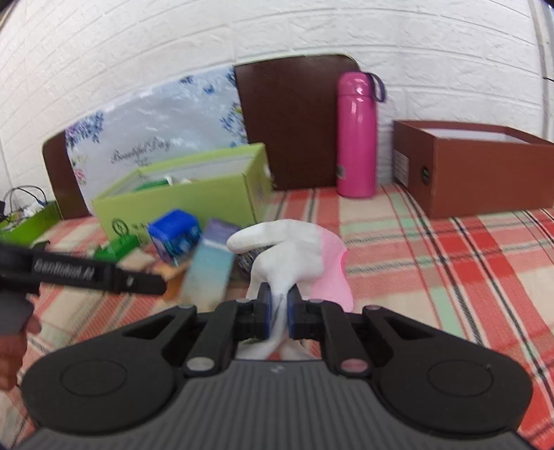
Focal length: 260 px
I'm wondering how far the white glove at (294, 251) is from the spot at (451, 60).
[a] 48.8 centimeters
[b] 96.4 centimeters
a
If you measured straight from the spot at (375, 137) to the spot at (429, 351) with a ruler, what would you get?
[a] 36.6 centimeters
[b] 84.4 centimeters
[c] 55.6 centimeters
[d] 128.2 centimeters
a
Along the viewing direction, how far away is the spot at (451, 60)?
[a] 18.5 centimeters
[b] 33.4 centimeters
b
